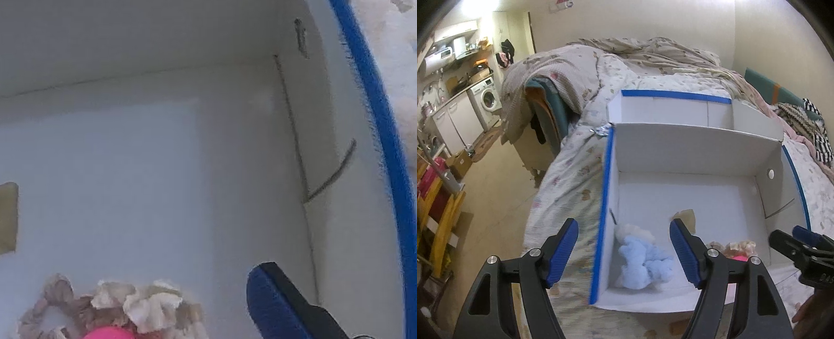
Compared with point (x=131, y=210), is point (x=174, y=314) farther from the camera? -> No
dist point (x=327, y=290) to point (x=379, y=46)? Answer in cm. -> 21.2 centimetres
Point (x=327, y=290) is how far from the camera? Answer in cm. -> 20.1 centimetres
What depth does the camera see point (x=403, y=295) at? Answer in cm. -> 11.1 centimetres
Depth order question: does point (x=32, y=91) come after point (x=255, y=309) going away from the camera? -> Yes
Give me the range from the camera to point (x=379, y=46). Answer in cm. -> 29.9 centimetres
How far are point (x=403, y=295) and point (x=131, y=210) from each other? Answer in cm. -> 17.2 centimetres
